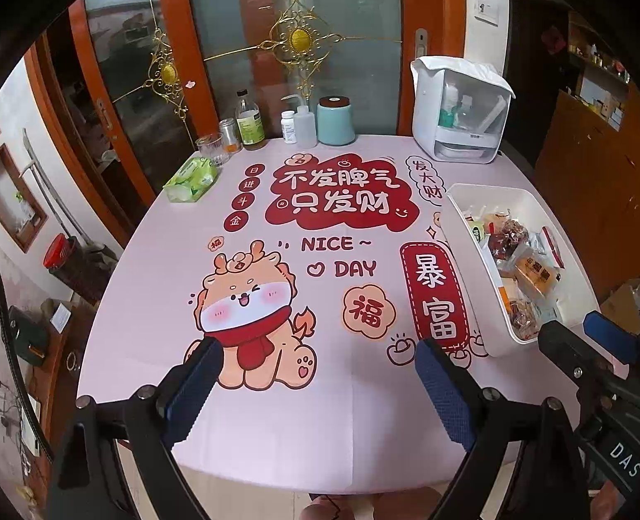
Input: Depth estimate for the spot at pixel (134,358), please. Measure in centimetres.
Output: 33 centimetres or so.
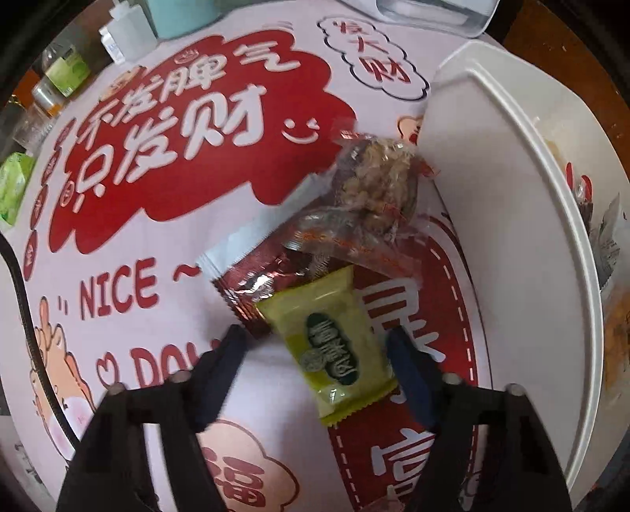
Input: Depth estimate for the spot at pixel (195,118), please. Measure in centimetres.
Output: 15 centimetres or so.
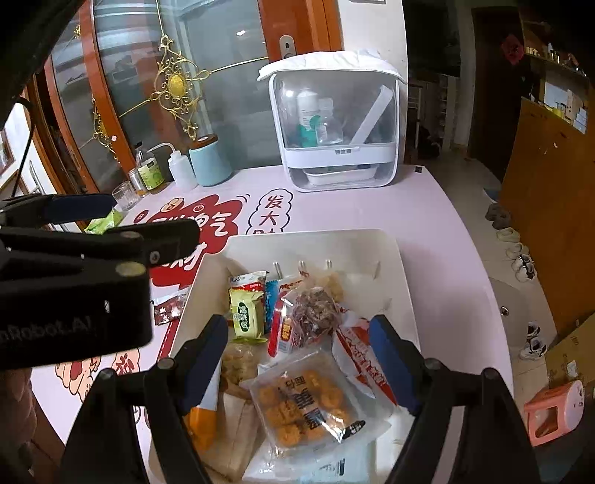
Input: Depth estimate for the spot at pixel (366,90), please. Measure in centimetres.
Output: 33 centimetres or so.
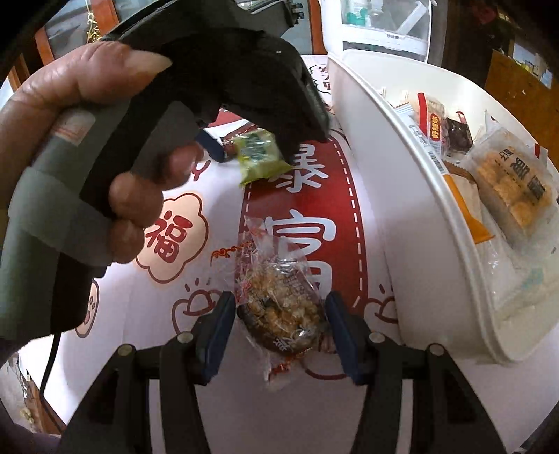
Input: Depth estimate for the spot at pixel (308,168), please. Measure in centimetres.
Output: 19 centimetres or so.
